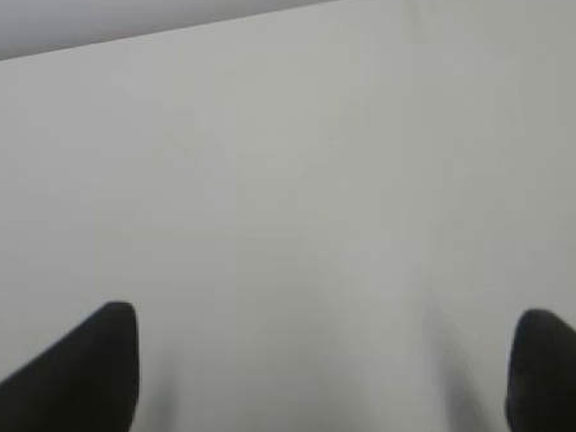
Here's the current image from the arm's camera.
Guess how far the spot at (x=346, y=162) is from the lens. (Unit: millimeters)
Maybe 245 millimeters.
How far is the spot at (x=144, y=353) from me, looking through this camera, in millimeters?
I'd estimate 193 millimeters.
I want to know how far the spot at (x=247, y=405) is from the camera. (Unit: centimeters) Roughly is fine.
About 17 centimeters from the camera.
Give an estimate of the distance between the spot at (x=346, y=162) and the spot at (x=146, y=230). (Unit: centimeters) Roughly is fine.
8 centimeters or so.
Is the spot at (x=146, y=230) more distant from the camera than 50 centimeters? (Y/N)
N
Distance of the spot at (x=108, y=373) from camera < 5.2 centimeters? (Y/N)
N
